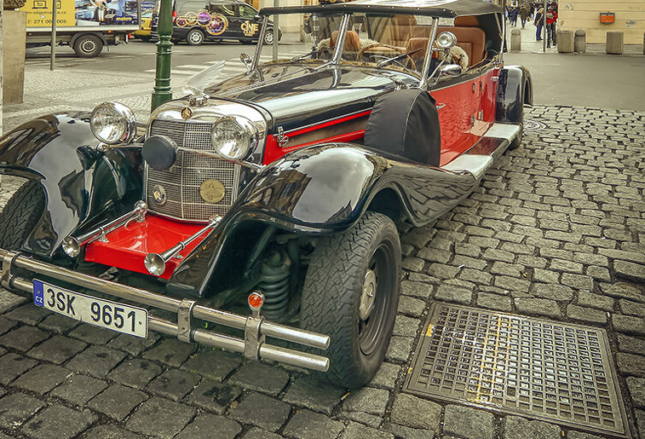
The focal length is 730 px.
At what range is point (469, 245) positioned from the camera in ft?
17.0

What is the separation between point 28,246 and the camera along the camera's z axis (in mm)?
3585

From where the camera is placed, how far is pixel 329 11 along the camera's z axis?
5331 millimetres

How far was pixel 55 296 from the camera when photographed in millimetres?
3182

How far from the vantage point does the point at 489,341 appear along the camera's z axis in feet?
12.2

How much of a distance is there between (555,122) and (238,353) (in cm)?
878

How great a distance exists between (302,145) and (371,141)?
48cm

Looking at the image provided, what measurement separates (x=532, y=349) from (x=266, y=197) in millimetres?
1540

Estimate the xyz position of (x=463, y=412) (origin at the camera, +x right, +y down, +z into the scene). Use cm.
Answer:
(56, 78, 308)

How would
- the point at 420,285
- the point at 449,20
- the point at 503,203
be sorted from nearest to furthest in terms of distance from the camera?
the point at 420,285 → the point at 449,20 → the point at 503,203

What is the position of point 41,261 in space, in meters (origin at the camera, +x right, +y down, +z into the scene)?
(-1.36, 0.20, 3.46)

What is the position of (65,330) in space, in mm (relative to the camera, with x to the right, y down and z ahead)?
(-1309, 565, 3674)

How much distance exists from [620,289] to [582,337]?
802 millimetres

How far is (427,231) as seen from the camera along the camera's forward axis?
5.44 m

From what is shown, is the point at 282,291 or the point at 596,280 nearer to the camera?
the point at 282,291

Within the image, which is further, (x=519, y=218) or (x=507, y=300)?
(x=519, y=218)

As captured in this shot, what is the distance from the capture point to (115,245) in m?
3.53

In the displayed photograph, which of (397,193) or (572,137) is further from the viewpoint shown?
(572,137)

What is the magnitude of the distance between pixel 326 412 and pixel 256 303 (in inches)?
23.0

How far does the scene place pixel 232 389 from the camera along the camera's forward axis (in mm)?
3195

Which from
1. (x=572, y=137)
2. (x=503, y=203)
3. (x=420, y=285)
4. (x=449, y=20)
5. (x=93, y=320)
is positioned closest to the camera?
(x=93, y=320)

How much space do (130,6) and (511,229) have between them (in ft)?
63.0

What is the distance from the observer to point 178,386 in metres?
3.18
